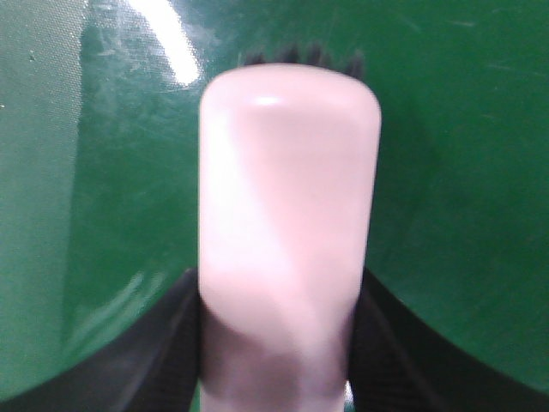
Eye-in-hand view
[INFO] Euclidean distance the spot at pixel 272,47 to the spot at pixel 180,118 (mm): 56
[INFO] viewer distance to the spot at pixel 180,118 (mm): 212
[INFO] depth order the spot at pixel 272,47 vs the spot at pixel 20,278 - farther: spot at pixel 20,278
[INFO] camera range to the spot at pixel 374,86 (mm): 203
